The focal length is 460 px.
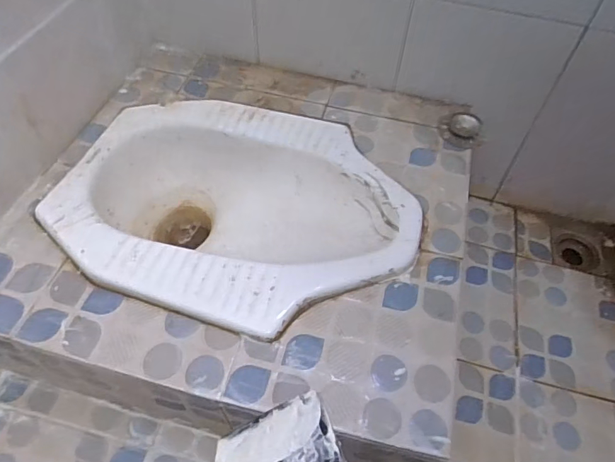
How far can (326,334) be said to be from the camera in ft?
1.77

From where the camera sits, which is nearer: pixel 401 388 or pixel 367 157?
pixel 401 388

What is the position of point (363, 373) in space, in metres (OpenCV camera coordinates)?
(0.064, 0.160, 0.512)

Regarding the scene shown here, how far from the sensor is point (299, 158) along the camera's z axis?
69.8 cm

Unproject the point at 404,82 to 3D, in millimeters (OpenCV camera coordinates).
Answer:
(184, -280, 856)

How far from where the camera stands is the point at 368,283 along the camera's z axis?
1.882 ft

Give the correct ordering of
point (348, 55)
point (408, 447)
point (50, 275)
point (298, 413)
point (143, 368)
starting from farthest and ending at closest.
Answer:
point (348, 55), point (50, 275), point (143, 368), point (408, 447), point (298, 413)

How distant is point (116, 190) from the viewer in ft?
2.26

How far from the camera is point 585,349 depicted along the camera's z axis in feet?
2.48

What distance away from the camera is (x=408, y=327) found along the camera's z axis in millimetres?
549

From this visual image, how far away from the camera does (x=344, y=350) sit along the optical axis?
0.53 meters

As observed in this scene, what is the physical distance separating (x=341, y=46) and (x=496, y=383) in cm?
60.5

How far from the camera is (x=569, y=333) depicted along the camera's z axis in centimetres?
77.3

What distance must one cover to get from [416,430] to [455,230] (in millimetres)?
274

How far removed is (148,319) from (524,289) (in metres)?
0.65

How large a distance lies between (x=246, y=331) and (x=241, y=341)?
0.042 feet

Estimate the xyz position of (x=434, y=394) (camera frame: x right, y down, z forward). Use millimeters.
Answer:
(141, 180, 501)

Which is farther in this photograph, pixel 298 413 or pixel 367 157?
pixel 367 157

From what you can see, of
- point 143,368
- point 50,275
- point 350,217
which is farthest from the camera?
point 350,217

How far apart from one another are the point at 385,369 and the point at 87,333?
1.115ft

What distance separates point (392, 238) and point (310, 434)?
14.59 inches

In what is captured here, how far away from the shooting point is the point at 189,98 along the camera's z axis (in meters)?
0.77

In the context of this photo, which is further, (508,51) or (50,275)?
(508,51)
